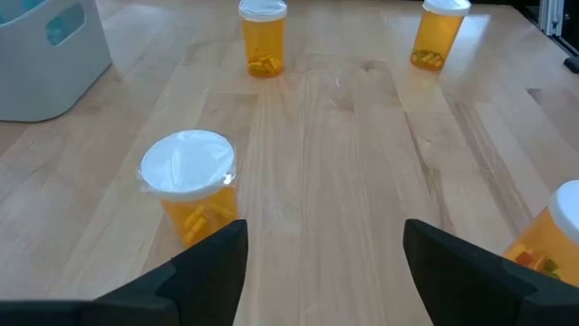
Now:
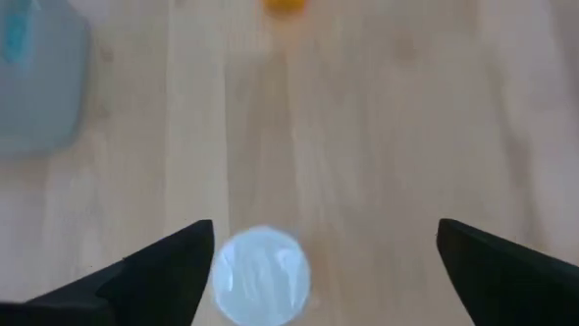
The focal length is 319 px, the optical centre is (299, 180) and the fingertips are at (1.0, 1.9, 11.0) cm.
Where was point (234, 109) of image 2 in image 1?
[206, 119]
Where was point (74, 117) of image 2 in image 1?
[68, 102]
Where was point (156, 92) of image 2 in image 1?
[147, 102]
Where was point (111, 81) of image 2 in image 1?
[112, 92]
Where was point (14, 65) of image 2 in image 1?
[49, 45]
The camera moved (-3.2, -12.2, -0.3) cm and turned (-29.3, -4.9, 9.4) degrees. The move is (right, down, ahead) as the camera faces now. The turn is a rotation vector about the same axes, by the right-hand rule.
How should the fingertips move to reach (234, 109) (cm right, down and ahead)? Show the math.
Same point in image 1: (206, 119)
Lens distortion: small
Without the rotation = (206, 119) rotated by (29.3, 4.9, -9.4) degrees = (189, -63)
Disparity in y = -63 − 109 = -172 px
Pixels from centre = -63 − 180 = -243 px
Depth = (focal length × move down − pixels from centre × move ahead) ÷ disparity = (319 × (-12.2) − (-243) × (-0.3)) ÷ (-172) = (-3891.8 − 72.9) ÷ (-172) = -3964.7 ÷ (-172) = 23.1 cm
Right of the camera = (x − centre x) × depth ÷ focal length = (234 − 299) × 23.1 ÷ 319 = -4.7 cm
Down from the camera = (y − centre y) × depth ÷ focal length = (109 − 180) × 23.1 ÷ 319 = -5.1 cm
From the fingertips = (right, down, depth) − fingertips = (-4.7, -5.1, 23.1) − (1.0, 1.9, 11.0) = (-5.7, -7.0, 12.1) cm
Would closing now pinch that exact spot? no
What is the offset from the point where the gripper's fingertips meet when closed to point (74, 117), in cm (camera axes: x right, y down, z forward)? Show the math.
Same point in image 1: (68, 102)
Lens distortion: small
Without the rotation = (68, 102) rotated by (29.3, 4.9, -9.4) degrees = (28, -50)
Disparity in y = -50 − 117 = -167 px
Pixels from centre = -50 − 180 = -230 px
Depth = (focal length × move down − pixels from centre × move ahead) ÷ disparity = (319 × (-12.2) − (-230) × (-0.3)) ÷ (-167) = (-3891.8 − 69) ÷ (-167) = -3960.8 ÷ (-167) = 23.7 cm
Right of the camera ≈ -17.0 cm
Down from the camera ≈ -4.7 cm
From the fingertips = (right, down, depth) − fingertips = (-17.0, -4.7, 23.7) − (1.0, 1.9, 11.0) = (-18.0, -6.6, 12.7) cm
Would closing now pinch that exact spot? no
